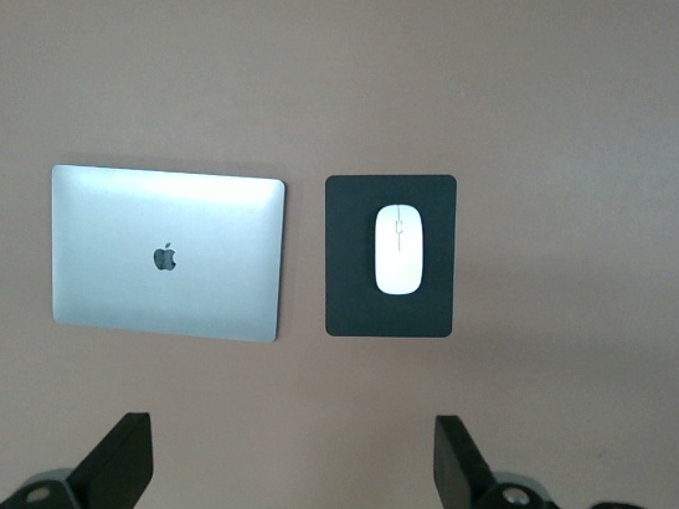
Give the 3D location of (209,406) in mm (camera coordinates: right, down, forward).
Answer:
(-179, 209, 653)

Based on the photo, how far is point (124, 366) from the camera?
2.125 ft

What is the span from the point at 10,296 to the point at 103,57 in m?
0.345

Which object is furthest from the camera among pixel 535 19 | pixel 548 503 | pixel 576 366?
pixel 576 366

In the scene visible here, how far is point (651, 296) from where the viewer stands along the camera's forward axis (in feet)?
2.042

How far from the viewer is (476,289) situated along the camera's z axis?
626 millimetres

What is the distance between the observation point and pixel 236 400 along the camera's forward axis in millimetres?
651

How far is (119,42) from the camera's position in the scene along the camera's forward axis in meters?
0.596

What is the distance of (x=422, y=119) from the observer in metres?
0.601

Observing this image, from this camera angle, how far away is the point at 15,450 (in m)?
0.666

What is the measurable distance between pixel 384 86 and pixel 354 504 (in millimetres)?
563

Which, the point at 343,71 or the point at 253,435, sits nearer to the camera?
the point at 343,71

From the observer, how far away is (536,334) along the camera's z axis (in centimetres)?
63.1

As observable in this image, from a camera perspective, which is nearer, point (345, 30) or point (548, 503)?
point (548, 503)

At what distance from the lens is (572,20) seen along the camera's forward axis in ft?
1.917

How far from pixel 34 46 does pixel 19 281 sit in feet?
1.011

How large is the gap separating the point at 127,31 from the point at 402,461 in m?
0.668

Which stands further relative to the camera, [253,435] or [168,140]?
[253,435]

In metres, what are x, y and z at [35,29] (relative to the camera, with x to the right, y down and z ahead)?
(-0.387, -0.287, 0.596)

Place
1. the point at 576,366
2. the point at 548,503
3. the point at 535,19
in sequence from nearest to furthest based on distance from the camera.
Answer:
1. the point at 548,503
2. the point at 535,19
3. the point at 576,366

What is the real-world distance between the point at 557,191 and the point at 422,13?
276mm

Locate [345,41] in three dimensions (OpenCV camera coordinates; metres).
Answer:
(0.007, -0.261, 0.591)

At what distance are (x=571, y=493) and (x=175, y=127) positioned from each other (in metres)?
0.719
